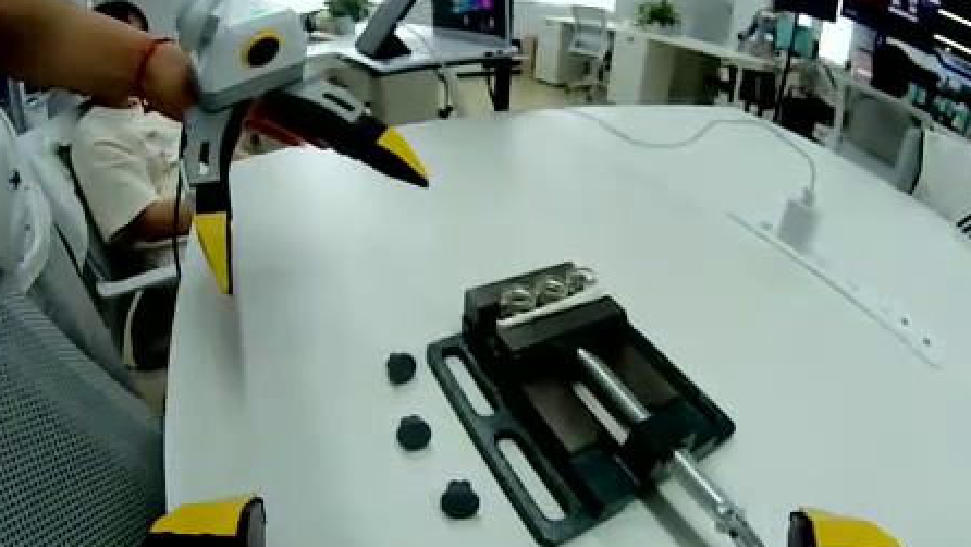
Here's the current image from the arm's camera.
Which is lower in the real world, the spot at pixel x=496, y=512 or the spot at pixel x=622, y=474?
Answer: the spot at pixel x=496, y=512
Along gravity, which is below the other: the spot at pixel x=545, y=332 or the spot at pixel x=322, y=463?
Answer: the spot at pixel x=322, y=463
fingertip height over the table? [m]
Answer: ~0.087 m
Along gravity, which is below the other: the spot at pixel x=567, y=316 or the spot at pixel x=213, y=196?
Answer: the spot at pixel x=567, y=316
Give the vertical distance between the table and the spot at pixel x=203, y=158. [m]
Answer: ~0.127 m
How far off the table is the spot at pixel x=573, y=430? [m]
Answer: ~0.026 m
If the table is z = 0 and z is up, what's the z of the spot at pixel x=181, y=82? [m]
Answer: ~0.175 m
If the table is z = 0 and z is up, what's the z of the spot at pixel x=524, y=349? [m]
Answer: ~0.042 m
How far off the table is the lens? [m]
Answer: ~0.211 m
